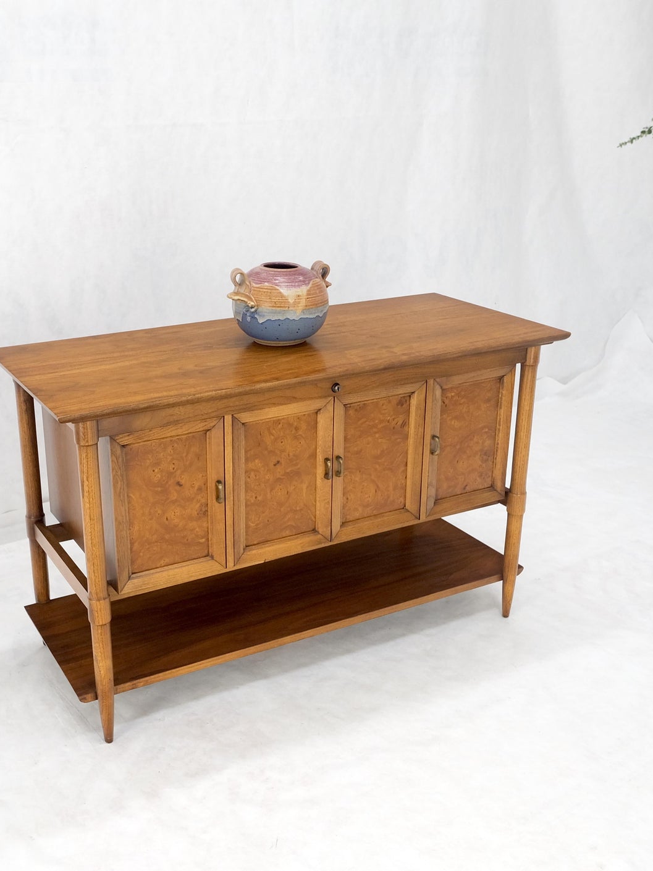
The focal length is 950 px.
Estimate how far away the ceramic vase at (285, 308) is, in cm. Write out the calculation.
Edge pixels: (227, 297), (328, 297)
Actual size ≈ 24.6 cm
Apparent size = 328 - 227 = 101 px
Distance = focal length × actual size / apparent size = 950 × 24.6 / 101 = 231.4 cm
